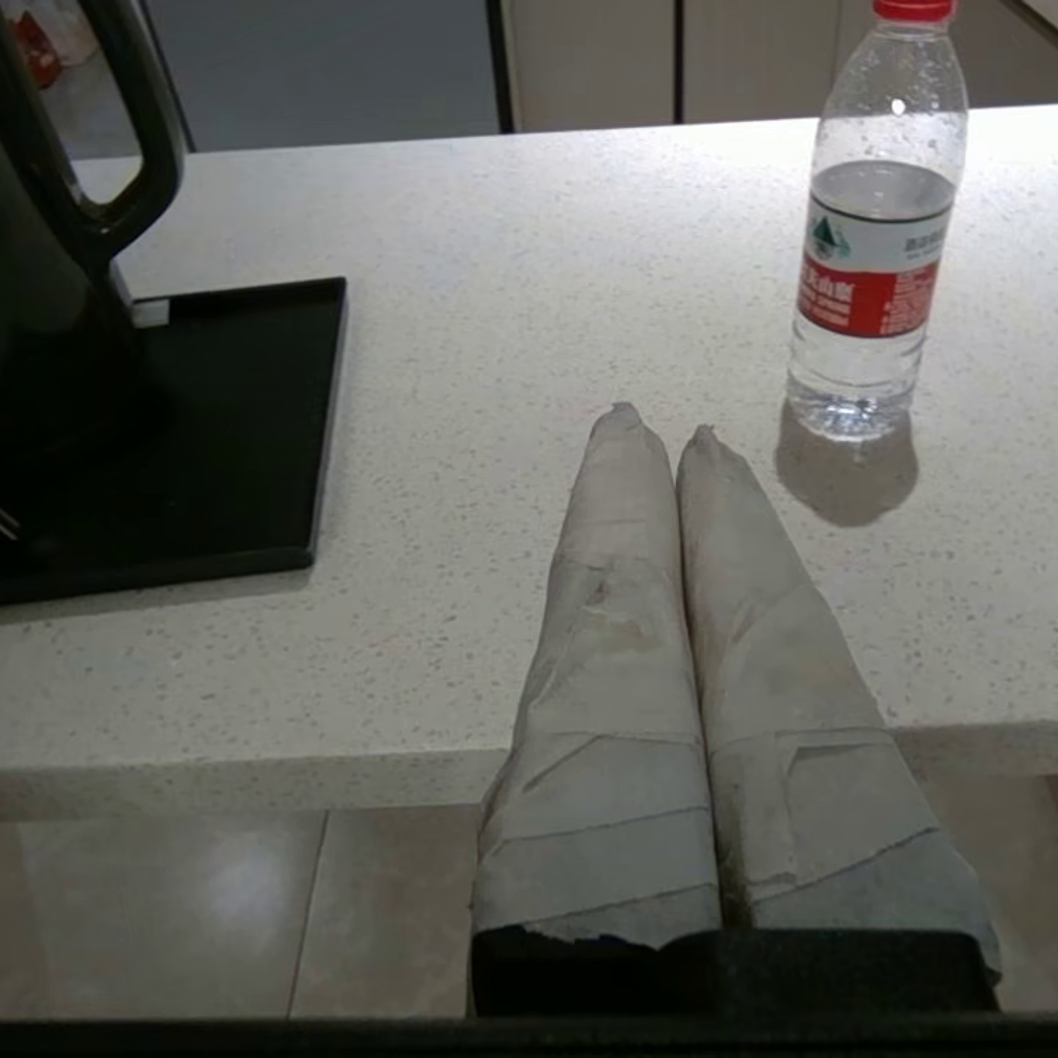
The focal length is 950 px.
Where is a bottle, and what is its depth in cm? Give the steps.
Position in the image: (875, 250)
Endpoints: (805, 218), (947, 234)
Span in the image = sqrt((947 - 805)**2 + (234 - 218)**2) = 143 px
Physical span ~ 5.9 cm
Distance from the camera = focal length * physical span / span in the image = 950 * 5.9 / 143 = 39.2 cm
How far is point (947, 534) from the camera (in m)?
0.414
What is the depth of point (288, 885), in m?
1.121
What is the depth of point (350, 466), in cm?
47.0
